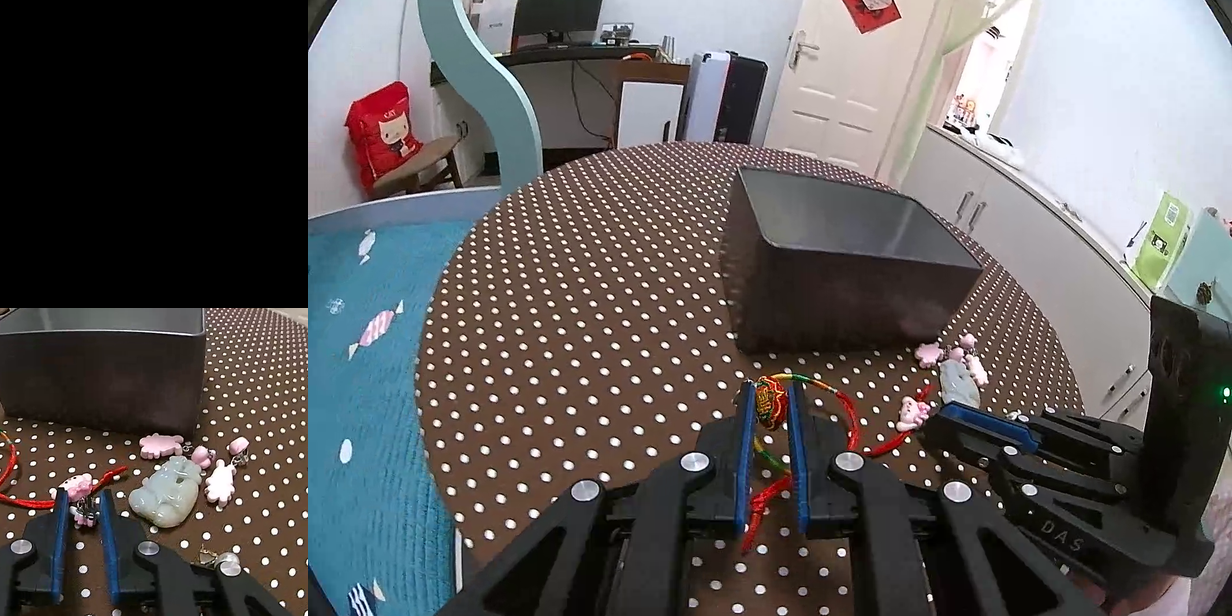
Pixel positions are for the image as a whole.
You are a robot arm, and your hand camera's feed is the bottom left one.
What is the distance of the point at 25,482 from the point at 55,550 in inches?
3.02

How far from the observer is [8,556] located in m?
0.067

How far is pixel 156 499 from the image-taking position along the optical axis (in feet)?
0.421

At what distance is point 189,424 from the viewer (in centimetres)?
15.5

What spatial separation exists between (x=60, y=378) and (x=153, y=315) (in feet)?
0.326

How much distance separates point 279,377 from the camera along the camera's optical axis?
8.53 inches

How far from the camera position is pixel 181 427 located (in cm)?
15.7

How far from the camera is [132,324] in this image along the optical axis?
20.0cm

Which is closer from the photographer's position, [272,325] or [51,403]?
[51,403]

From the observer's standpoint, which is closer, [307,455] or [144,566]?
[144,566]

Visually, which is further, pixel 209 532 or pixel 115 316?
pixel 115 316

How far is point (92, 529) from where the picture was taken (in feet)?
0.409

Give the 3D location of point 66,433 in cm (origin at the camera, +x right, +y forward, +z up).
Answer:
(-5.6, 16.7, 1.9)

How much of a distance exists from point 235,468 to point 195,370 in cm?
6.0

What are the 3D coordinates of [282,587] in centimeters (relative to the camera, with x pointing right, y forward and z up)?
(6.4, 10.6, -5.9)

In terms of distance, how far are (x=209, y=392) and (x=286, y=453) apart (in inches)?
2.96

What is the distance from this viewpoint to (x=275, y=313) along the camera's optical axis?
342 millimetres
